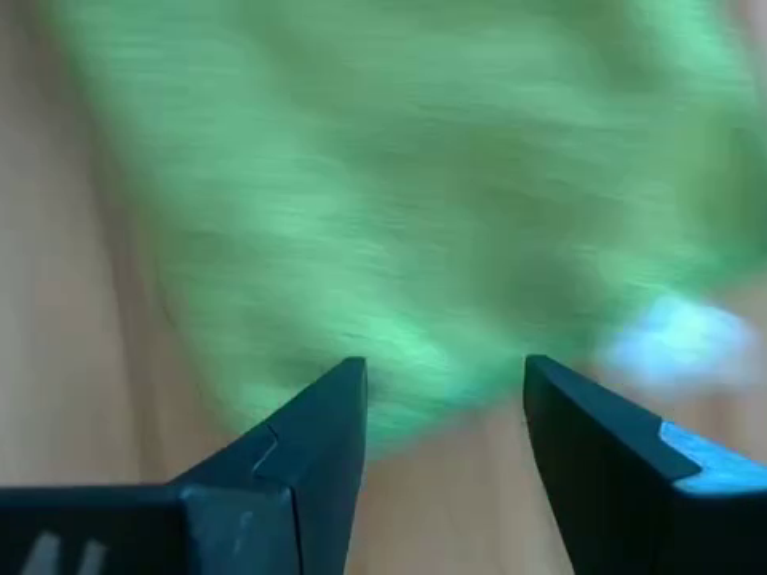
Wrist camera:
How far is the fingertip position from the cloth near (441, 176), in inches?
2.2

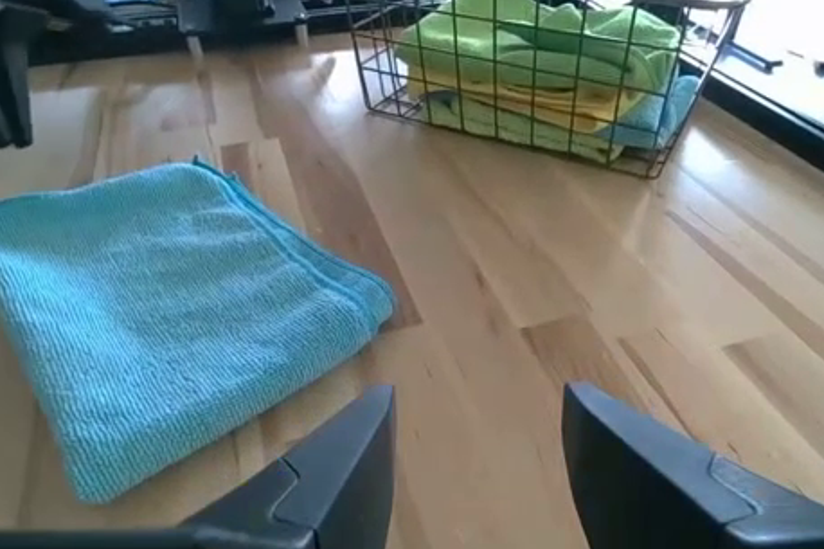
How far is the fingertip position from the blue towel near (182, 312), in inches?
8.9

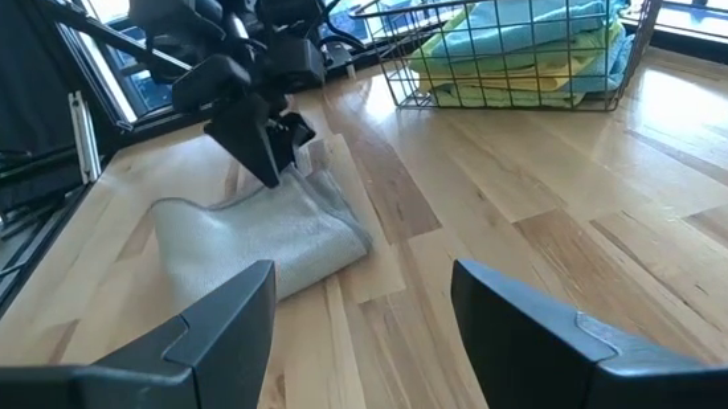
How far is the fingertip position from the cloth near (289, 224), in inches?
10.4

